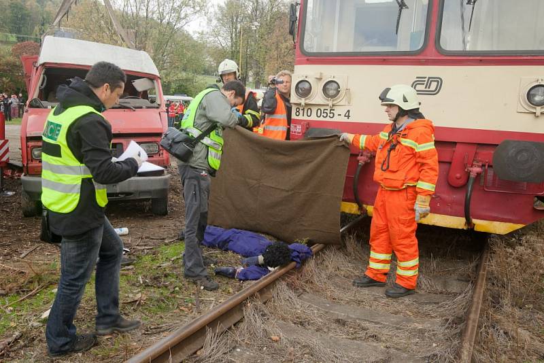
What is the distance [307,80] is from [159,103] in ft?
11.3

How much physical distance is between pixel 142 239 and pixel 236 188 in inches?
55.7

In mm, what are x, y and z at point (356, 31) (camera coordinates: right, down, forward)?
(1016, -1799, 5738)

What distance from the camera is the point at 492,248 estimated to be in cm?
586

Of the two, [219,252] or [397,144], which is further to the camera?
[219,252]

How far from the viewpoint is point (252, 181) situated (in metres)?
6.23

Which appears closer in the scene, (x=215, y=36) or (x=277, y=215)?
(x=277, y=215)

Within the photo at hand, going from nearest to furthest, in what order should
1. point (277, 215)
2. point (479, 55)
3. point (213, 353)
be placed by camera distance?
point (213, 353) < point (479, 55) < point (277, 215)

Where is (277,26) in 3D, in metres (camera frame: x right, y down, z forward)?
(0.35, -10.73, 33.19)

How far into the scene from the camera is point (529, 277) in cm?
498

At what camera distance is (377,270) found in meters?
5.04

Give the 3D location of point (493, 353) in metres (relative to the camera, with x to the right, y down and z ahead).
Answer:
(1.67, 1.29, 3.61)

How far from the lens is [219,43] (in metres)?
37.2

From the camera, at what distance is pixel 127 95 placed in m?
8.45

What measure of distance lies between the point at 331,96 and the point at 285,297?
102 inches

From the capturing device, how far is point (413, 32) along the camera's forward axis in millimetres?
5445

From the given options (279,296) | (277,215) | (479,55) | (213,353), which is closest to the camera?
(213,353)

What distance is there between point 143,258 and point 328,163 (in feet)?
7.90

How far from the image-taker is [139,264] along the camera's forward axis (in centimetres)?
530

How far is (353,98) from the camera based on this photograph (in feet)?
18.7

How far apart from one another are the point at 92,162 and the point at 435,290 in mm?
3687

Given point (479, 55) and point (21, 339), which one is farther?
point (479, 55)

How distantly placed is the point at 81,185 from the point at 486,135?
4.09m
